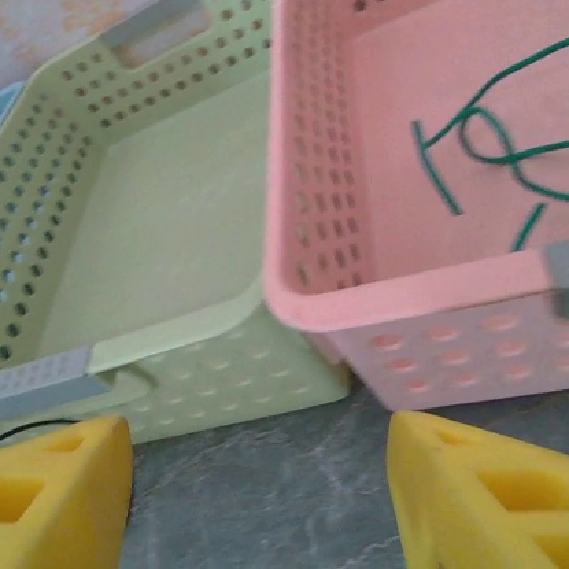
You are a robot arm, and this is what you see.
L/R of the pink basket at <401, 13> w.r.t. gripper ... right
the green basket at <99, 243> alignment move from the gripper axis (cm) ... 10.5 left and 9.0 down
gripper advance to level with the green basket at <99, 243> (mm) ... 254
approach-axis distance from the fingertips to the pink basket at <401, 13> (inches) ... 12.1
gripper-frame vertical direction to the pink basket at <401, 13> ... up
